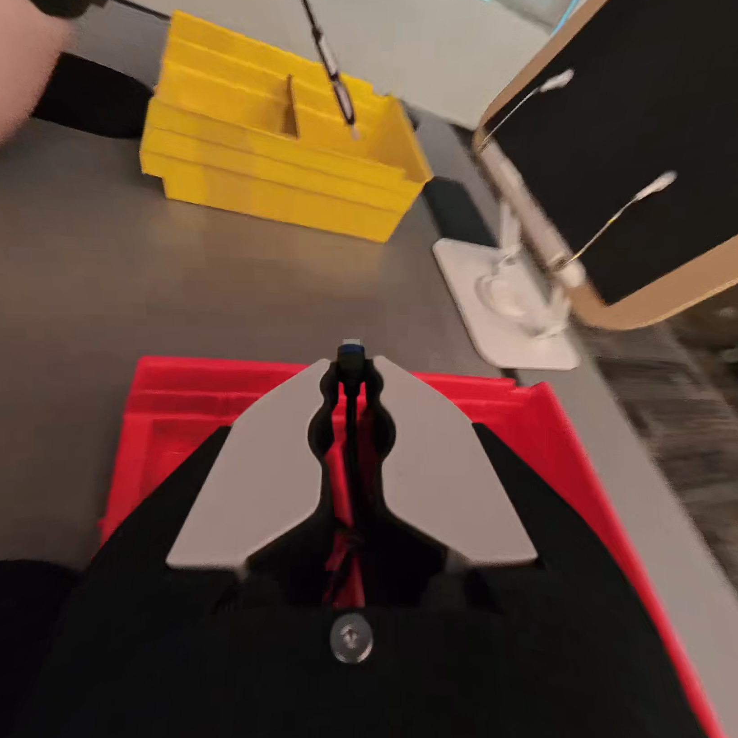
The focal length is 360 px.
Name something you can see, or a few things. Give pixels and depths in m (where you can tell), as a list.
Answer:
- dangling black cable (327, 54)
- usb-c cable (351, 359)
- red bin (214, 401): 0.213 m
- grey table (40, 302): 0.280 m
- yellow divided bin (280, 162): 0.379 m

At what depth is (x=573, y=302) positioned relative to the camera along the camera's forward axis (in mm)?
335

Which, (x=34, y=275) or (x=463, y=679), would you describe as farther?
(x=34, y=275)

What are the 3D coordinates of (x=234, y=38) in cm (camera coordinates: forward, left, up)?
(45.1, 16.3, 39.6)

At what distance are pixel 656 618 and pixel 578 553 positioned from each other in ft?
0.721

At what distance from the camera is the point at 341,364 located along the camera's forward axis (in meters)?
0.134

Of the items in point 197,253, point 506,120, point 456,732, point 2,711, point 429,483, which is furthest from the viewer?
point 506,120

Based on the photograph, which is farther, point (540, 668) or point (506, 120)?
point (506, 120)

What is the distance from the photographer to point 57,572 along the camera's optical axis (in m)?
0.186

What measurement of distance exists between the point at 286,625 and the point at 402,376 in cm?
7.8

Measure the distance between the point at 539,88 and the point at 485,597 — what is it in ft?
1.619

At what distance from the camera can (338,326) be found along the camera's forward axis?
385mm

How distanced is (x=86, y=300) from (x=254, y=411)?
0.290 metres

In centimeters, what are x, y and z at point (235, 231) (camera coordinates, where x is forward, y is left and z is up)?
(40.9, 15.0, 15.2)

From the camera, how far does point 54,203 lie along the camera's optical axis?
13.27 inches

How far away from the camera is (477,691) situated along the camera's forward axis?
1.73 inches

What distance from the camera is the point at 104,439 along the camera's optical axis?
0.244 m

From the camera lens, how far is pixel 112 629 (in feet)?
0.169
